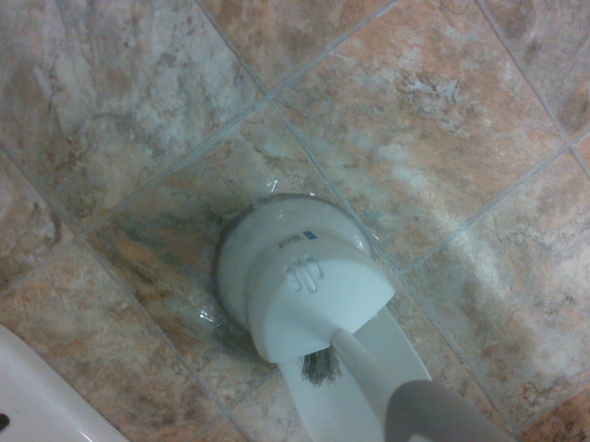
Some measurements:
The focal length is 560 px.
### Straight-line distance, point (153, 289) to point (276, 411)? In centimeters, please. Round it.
about 16 cm

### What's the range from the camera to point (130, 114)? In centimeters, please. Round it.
about 46 cm

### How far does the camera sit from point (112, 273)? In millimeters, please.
about 479 mm

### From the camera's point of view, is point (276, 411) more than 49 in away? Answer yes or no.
no

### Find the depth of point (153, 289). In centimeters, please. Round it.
about 48 cm

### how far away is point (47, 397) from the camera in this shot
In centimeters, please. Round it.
about 46 cm

